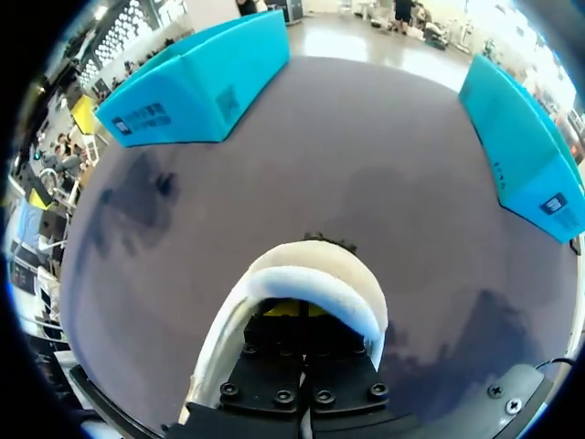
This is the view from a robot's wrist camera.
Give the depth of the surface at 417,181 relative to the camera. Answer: 18.9 centimetres
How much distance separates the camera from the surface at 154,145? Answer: 26.0 centimetres
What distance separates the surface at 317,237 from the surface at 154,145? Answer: 35.0 centimetres
